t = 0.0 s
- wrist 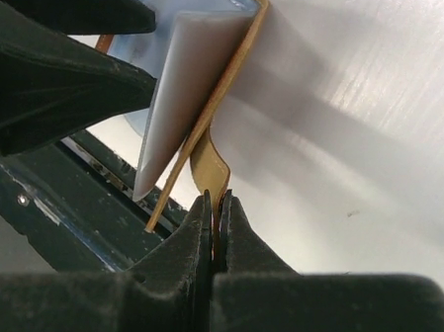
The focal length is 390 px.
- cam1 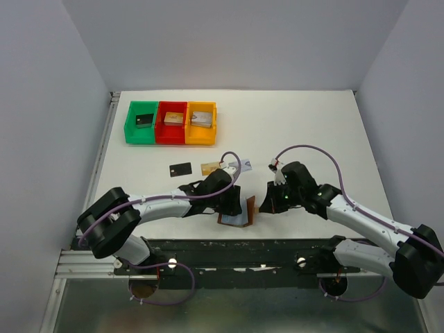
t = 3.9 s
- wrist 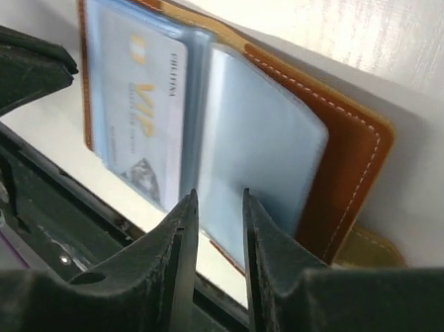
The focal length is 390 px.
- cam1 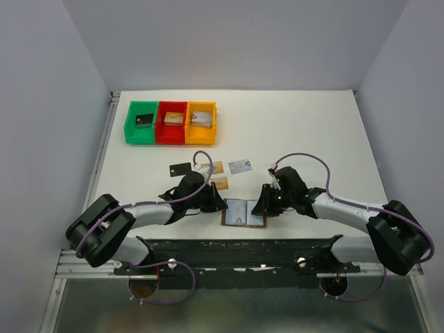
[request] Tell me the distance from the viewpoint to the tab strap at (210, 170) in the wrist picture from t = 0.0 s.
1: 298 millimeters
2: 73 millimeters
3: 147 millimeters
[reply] 3
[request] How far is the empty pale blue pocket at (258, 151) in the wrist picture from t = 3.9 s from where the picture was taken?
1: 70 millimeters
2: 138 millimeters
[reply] 2
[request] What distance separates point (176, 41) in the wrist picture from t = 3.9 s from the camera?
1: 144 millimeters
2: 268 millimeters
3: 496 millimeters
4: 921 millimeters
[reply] 1
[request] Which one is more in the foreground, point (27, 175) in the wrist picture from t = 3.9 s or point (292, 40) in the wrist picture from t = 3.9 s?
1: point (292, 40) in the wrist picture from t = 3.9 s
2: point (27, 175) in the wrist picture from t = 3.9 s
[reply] 1
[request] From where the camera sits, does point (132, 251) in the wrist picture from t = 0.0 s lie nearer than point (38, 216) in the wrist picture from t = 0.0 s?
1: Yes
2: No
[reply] 1
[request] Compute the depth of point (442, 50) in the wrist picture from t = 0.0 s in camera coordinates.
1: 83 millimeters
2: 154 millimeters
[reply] 2
